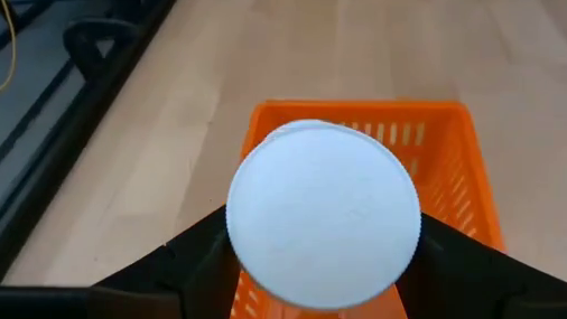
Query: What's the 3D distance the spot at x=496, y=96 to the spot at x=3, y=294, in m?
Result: 0.304m
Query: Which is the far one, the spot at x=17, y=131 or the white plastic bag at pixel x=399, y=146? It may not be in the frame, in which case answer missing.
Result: missing
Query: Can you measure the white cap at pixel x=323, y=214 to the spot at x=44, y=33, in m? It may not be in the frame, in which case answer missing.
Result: 2.678m
